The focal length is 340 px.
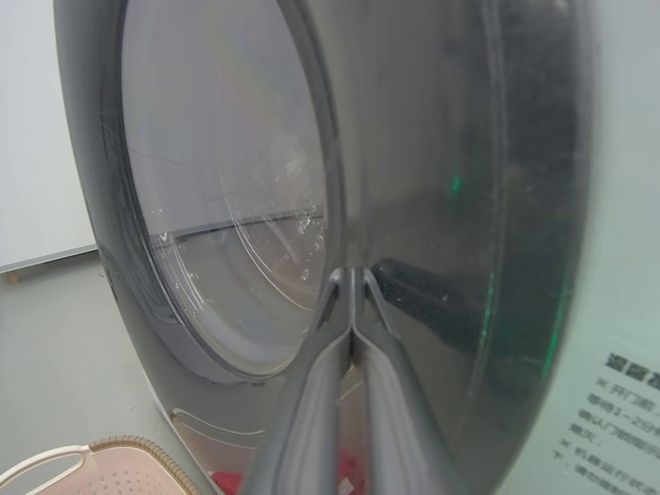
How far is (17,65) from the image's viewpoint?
73.1 cm

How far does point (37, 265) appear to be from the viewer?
2.949 feet

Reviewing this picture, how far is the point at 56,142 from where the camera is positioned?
2.724 feet

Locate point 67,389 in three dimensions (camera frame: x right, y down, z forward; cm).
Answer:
(-44.5, 24.0, 56.9)

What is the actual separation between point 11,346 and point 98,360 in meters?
0.178

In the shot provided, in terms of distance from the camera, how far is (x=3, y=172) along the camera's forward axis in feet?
2.600

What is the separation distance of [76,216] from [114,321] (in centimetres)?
38.8

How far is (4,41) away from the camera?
700mm

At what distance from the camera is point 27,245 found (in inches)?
34.85

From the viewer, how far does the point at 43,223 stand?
88.7 centimetres

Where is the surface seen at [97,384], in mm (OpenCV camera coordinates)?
(-402, 236, 585)

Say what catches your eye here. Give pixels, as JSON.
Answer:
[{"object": "door", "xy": [423, 138]}]

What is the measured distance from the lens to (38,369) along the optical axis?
60.0 cm

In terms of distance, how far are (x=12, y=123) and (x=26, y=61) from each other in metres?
0.146

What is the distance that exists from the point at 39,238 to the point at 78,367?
48.9 cm
